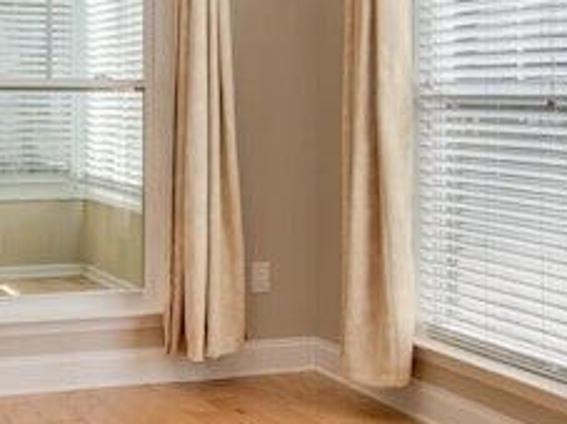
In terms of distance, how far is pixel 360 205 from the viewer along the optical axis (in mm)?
4172

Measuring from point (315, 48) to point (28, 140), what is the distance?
3.94 feet

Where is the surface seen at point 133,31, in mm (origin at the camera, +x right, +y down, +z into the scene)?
(-587, -708, 4678)

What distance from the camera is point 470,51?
12.7 ft

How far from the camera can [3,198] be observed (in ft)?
14.9

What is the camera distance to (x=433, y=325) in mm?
4155

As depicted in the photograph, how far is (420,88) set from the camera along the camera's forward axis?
4126 mm

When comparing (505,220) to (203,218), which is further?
(203,218)

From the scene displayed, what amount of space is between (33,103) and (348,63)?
1.24 metres

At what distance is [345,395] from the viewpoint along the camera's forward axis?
454 centimetres

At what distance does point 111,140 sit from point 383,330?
4.35 ft

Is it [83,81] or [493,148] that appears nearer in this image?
[493,148]

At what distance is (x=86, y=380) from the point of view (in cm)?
461

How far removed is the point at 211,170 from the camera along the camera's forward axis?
4.55 metres

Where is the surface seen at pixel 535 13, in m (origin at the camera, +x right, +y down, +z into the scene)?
(0.74, -0.58, 3.54)

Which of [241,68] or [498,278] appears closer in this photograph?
[498,278]

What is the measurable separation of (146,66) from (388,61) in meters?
1.09

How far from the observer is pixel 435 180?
411 centimetres

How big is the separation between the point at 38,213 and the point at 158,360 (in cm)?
73

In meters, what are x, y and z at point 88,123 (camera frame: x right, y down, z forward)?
(-0.76, -0.34, 4.68)

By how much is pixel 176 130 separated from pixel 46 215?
1.96 ft
